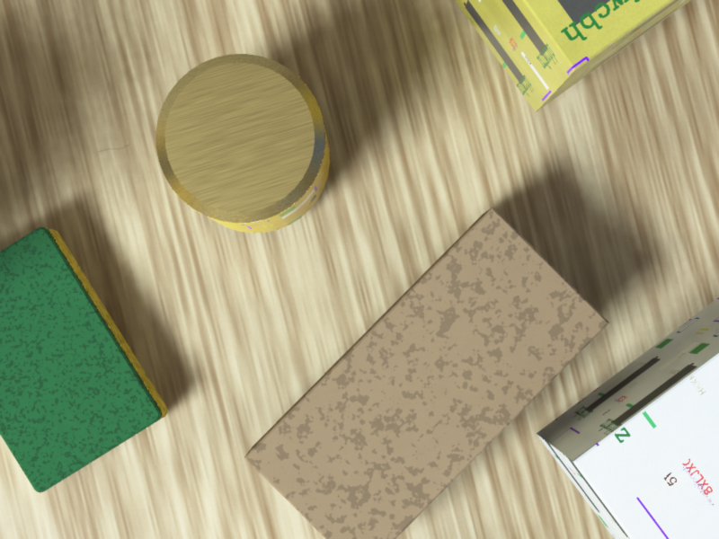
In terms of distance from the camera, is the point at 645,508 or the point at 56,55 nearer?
the point at 645,508

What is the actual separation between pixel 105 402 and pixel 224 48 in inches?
6.61

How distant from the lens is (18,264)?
33.70 inches

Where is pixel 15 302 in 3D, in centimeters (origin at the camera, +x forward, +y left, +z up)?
(85.6, 14.8, -1.4)

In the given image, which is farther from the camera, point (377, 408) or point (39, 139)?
point (39, 139)

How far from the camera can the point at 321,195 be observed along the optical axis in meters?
0.890

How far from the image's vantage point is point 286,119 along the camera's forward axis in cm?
76.8

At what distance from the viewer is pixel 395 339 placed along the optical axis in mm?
824

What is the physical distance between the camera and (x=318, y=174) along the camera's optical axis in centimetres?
78.3

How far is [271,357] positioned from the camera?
2.917ft

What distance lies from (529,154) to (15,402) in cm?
25.2

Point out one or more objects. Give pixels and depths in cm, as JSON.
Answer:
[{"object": "sponge", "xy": [63, 366], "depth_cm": 85.5}]

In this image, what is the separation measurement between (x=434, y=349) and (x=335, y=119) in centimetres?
12.8

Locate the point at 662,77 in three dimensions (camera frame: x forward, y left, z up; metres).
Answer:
(0.891, -0.136, 0.086)

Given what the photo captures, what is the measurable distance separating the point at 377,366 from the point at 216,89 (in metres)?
0.138

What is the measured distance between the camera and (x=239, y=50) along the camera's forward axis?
89.1cm

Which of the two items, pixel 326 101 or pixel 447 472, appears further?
pixel 326 101

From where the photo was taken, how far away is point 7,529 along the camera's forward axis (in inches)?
34.96
